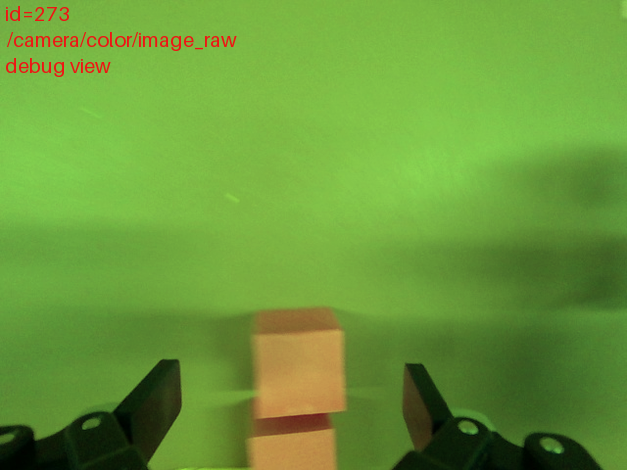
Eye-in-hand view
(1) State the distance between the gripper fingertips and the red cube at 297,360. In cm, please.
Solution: Roughly 8.4cm
